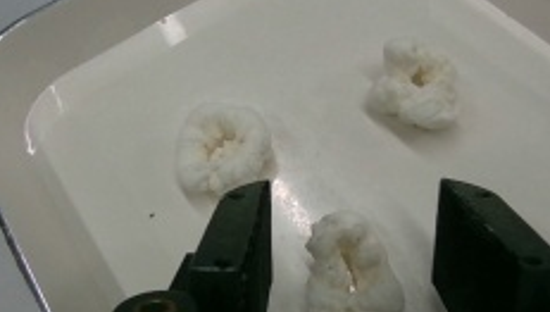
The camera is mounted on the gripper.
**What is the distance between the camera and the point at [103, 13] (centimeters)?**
15.9 cm.

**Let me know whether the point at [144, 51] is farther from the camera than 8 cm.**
Yes.

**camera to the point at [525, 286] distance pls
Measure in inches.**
2.5 in.

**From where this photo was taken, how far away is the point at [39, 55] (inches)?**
6.0 in.

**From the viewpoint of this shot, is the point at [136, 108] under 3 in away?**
No.

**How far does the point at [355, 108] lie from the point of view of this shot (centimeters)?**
13.9 cm.

